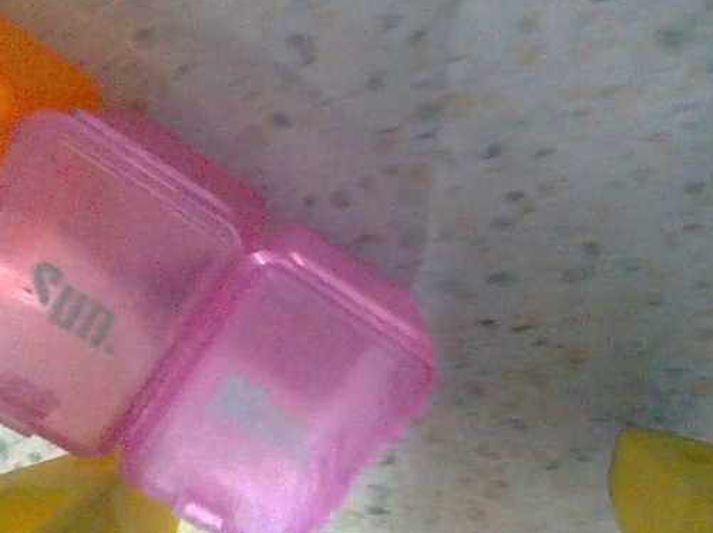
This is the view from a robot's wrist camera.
Please estimate how far pixel [514, 429] lies from pixel [347, 120].
a) 99 millimetres b) 61 millimetres c) 23 millimetres d) 37 millimetres

b)

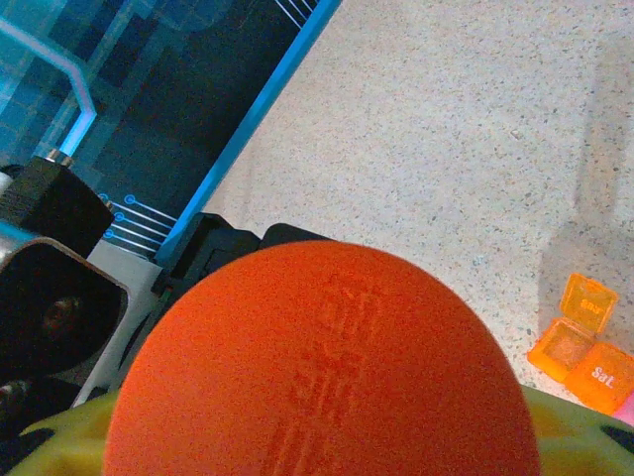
Please estimate how far pixel [596, 99] lies from pixel [235, 94].
a) 562 millimetres b) 954 millimetres c) 2744 millimetres d) 1618 millimetres

a)

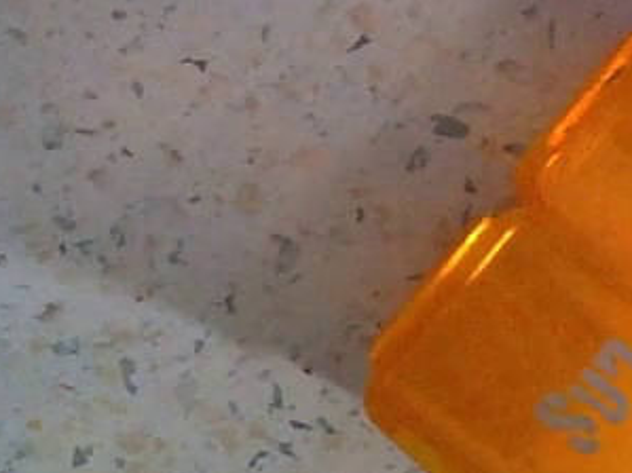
Please estimate how far pixel [540, 265] lies from pixel [322, 163].
a) 35 millimetres b) 22 millimetres

a)

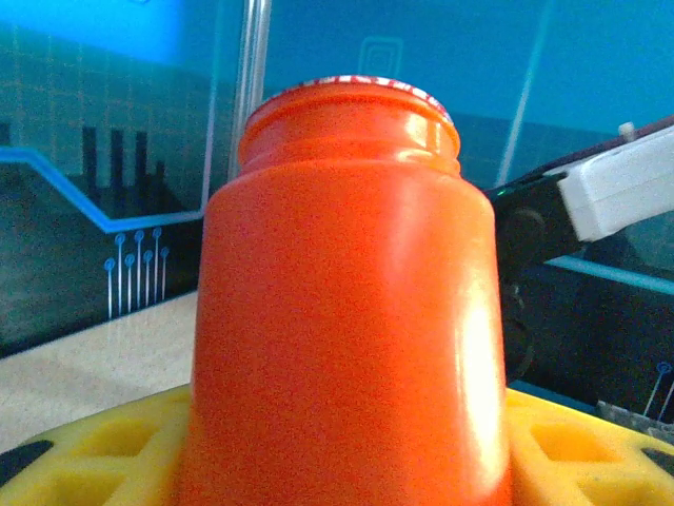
Please estimate how far pixel [24, 76] lies from pixel [484, 313].
a) 1055 millimetres b) 621 millimetres

b)

